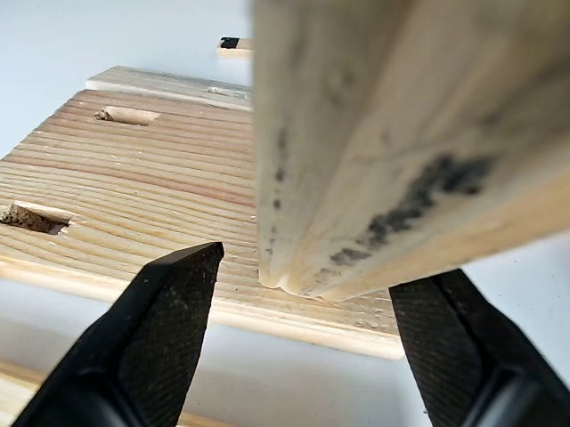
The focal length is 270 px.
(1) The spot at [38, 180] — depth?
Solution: about 0.15 m
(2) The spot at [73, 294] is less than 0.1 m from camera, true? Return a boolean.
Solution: false
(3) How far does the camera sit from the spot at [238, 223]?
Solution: about 0.13 m
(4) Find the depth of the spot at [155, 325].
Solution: about 0.06 m
